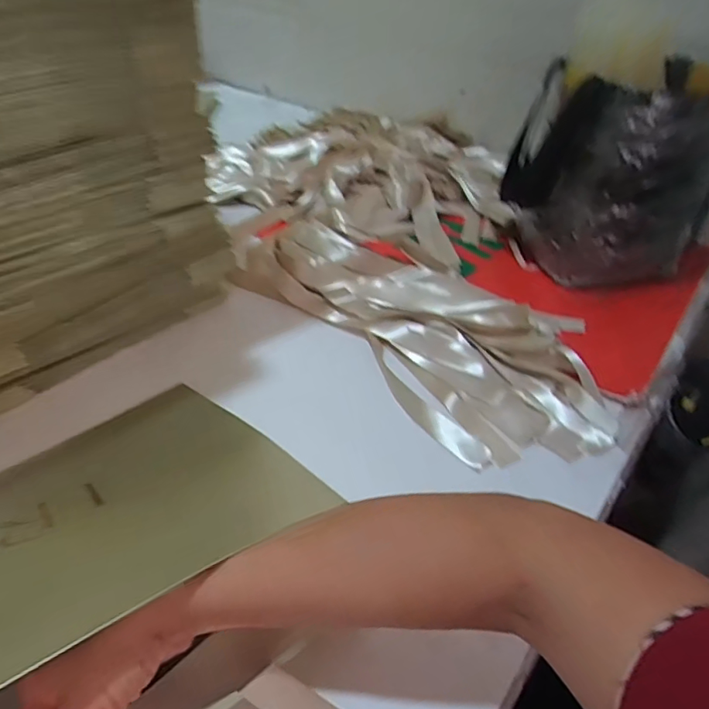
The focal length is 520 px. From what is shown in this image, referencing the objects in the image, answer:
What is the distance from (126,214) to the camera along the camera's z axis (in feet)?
1.69

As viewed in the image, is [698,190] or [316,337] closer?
[316,337]

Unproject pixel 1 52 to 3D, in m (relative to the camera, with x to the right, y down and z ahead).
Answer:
(-0.252, -0.215, 0.384)

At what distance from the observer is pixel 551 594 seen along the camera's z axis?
23.4 cm

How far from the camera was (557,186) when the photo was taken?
2.176 feet

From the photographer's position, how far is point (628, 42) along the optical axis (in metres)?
0.60

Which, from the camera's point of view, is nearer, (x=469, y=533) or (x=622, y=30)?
(x=469, y=533)

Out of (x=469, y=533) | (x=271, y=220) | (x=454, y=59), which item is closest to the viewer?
(x=469, y=533)

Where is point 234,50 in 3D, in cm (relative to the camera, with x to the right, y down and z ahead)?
(-27.4, -69.7, 123.1)

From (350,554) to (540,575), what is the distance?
9.4 centimetres

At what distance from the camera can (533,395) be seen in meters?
0.54

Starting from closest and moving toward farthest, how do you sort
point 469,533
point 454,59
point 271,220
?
point 469,533
point 271,220
point 454,59

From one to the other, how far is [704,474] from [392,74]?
0.95 m

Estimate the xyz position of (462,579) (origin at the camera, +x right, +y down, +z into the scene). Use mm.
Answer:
(54, 112, 254)

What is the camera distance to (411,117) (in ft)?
3.71

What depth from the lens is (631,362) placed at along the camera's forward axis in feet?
2.04

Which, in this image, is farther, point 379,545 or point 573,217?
point 573,217

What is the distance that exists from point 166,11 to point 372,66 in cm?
79.9

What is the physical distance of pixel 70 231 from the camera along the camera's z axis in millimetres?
492

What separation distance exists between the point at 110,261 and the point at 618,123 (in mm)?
558

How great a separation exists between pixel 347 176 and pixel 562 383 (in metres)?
0.48

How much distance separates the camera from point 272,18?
1173 mm

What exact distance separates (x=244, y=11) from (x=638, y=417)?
3.861ft
